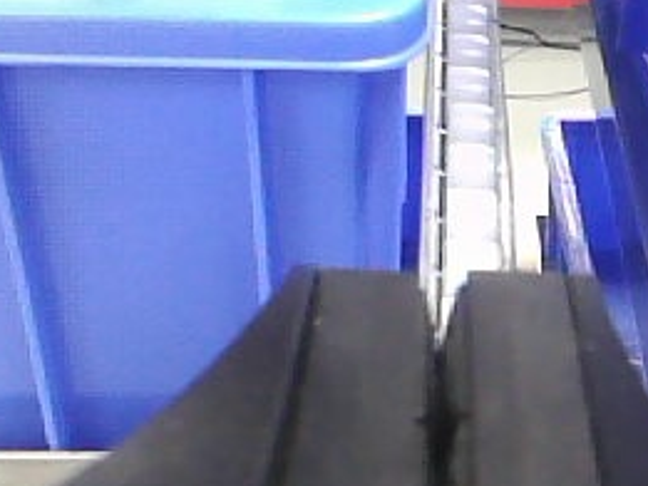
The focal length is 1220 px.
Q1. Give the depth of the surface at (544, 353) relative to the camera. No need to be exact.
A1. 0.10 metres

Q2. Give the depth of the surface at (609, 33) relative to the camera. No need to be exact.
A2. 0.59 metres

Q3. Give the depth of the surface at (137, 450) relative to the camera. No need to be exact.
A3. 0.09 metres

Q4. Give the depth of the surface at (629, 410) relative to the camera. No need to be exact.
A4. 0.10 metres

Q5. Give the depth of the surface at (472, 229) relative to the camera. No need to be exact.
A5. 0.53 metres

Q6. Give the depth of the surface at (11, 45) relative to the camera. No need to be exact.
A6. 0.29 metres

